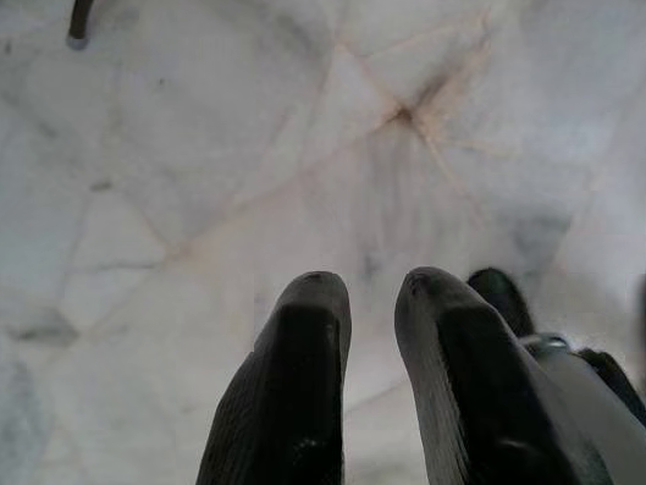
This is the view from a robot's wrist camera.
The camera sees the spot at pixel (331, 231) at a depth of 68.1 cm.
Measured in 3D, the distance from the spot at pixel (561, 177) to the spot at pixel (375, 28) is 32.0 cm.
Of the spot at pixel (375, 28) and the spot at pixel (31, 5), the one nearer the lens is the spot at pixel (375, 28).
